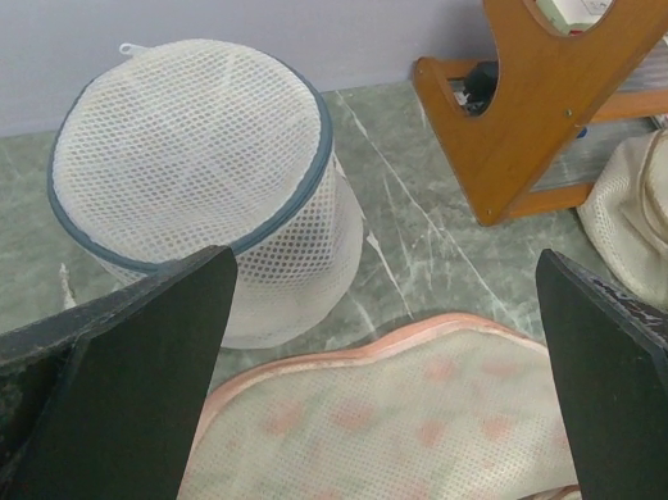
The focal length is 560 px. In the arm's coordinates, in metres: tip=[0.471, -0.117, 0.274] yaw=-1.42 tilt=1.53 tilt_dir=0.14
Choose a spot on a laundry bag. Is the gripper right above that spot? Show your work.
Laundry bag: pixel (194, 160)
Going straight down, the gripper lands at: (284, 458)
Offset right in the picture ≈ -0.084 m
Offset up in the picture ≈ 0.134 m
Picture right, in the arm's axes = (cos(yaw), sin(yaw)) = (cos(-1.42), sin(-1.42)) = (0.150, -0.989)
Picture up, in the arm's axes = (-sin(yaw), cos(yaw)) = (0.989, 0.150)
Move = offset right * picture right + offset up * picture up = -0.084 * (0.150, -0.989) + 0.134 * (0.989, 0.150) = (0.120, 0.103) m
Goal = tip + move = (0.471, -0.117) + (0.120, 0.103) = (0.591, -0.014) m
Distance to move = sqrt(0.120^2 + 0.103^2) = 0.158 m
Lined up (within 0.02 m)? 0.158 >= 0.02, so no
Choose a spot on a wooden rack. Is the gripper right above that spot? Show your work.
Wooden rack: pixel (590, 77)
Going straight down, the gripper lands at: (284, 458)
Offset right in the picture ≈ 0.149 m
Offset up in the picture ≈ 0.203 m
Picture right, in the arm's axes = (cos(yaw), sin(yaw)) = (cos(-1.42), sin(-1.42)) = (0.150, -0.989)
Picture up, in the arm's axes = (-sin(yaw), cos(yaw)) = (0.989, 0.150)
Move = offset right * picture right + offset up * picture up = 0.149 * (0.150, -0.989) + 0.203 * (0.989, 0.150) = (0.223, -0.117) m
Goal = tip + move = (0.471, -0.117) + (0.223, -0.117) = (0.694, -0.234) m
Distance to move = sqrt(0.223^2 + (-0.117)^2) = 0.252 m
Lined up (within 0.02 m)? 0.252 >= 0.02, so no
